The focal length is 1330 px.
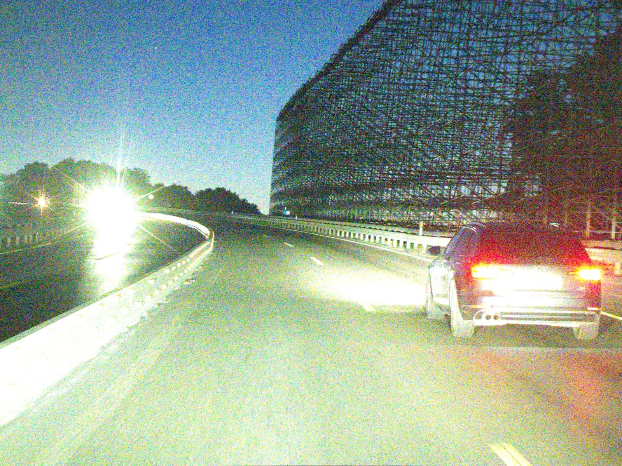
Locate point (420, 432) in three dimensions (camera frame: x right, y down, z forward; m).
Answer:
(0.77, 1.40, 9.44)

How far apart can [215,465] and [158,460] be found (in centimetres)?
37

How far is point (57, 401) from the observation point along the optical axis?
10.7 m

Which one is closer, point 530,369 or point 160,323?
point 530,369

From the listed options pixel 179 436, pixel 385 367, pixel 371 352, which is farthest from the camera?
pixel 371 352

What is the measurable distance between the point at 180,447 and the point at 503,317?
6650mm

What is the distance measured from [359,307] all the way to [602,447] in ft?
41.3

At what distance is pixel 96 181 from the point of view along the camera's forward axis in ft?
262

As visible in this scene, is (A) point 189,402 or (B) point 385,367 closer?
(A) point 189,402

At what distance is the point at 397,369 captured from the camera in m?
13.3

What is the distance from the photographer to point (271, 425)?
9.80 meters

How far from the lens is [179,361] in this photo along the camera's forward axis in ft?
44.9

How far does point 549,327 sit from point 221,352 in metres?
3.61

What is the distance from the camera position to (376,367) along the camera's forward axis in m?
13.3

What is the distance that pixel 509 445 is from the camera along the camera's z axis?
8998 millimetres

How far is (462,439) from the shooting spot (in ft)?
30.5

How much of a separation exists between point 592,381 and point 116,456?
5.83 m

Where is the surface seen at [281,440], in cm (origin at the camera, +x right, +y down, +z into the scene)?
(-20, 141, 912)

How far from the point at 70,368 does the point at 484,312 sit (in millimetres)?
5044

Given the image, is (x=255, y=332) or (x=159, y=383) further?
(x=255, y=332)

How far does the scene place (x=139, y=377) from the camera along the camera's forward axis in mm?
12356

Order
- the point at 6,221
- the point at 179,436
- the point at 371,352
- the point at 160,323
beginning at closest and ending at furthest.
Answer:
the point at 179,436 → the point at 371,352 → the point at 160,323 → the point at 6,221

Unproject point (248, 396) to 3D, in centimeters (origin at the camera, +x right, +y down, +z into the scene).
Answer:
(-53, 136, 1117)
